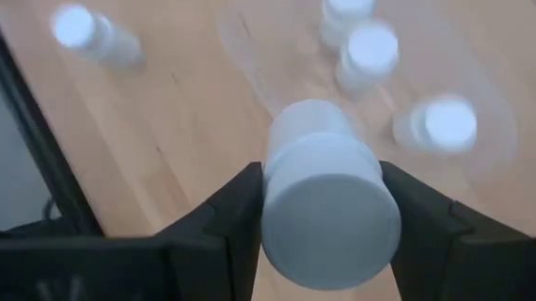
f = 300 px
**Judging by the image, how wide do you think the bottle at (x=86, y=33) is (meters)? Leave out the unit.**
0.039

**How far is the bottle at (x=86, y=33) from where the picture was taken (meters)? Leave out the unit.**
0.244

